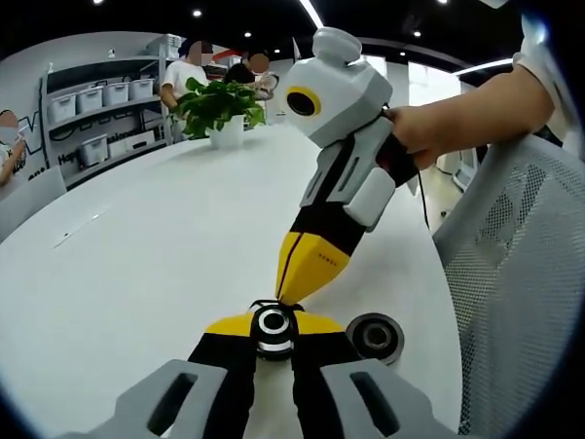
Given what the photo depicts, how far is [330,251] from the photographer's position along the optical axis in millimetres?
108

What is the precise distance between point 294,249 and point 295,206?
17.9 centimetres

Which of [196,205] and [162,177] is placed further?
[162,177]

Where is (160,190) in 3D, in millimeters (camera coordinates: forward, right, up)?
(384, -291, 65)

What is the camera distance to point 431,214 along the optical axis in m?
2.015

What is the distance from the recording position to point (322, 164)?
164 millimetres

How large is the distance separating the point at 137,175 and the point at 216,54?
4137mm

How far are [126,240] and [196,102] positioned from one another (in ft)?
1.903

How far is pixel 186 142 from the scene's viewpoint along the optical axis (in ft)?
3.473

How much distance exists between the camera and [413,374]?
0.091 m

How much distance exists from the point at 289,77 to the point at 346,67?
0.040m

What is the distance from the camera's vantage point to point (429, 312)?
0.134m

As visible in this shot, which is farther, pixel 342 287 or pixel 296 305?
pixel 342 287

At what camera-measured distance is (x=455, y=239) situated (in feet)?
0.646

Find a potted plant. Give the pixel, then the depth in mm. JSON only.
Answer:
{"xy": [217, 107], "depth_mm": 617}

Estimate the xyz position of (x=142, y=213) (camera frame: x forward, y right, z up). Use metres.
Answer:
(0.292, -0.262, 0.011)

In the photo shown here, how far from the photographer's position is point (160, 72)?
152.0 cm

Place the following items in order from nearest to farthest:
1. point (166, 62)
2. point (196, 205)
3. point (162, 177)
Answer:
point (196, 205)
point (162, 177)
point (166, 62)

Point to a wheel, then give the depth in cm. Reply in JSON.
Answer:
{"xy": [373, 335], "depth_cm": 10.8}
